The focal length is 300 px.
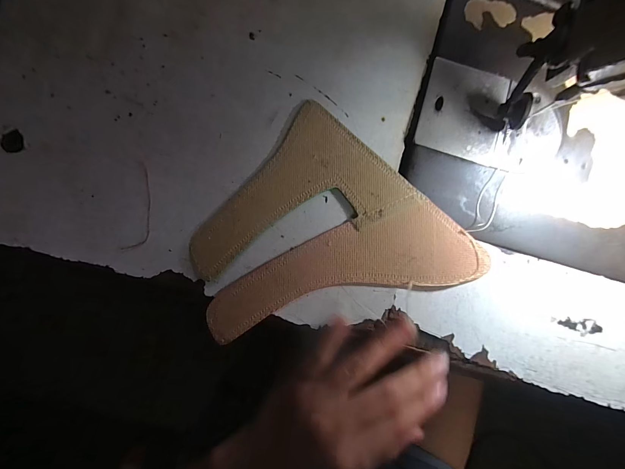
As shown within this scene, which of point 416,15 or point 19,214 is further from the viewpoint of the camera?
point 416,15

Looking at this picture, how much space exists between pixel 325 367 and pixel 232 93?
189mm

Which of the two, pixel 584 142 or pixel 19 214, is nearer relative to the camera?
pixel 19 214

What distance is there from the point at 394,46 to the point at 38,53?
0.236 metres

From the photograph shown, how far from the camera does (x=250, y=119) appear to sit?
7.92 inches

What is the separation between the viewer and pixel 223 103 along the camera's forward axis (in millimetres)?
202

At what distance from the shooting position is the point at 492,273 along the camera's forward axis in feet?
0.662

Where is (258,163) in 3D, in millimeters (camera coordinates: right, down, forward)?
(-36, -47, 199)

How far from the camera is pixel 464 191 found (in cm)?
20.5

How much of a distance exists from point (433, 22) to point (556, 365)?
24.8 centimetres

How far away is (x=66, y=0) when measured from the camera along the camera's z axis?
20.1cm

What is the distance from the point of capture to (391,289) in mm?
196

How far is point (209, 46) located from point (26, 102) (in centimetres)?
12.1

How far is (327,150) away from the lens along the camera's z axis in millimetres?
201

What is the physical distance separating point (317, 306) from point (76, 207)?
0.549 feet

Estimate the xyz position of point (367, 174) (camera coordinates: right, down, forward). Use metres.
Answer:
(0.036, -0.040, 0.199)

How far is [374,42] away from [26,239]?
0.262 m

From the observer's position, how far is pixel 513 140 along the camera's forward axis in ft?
0.678

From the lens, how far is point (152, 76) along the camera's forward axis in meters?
0.199

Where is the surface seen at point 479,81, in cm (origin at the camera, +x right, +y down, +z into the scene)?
(11.6, -10.6, 20.8)
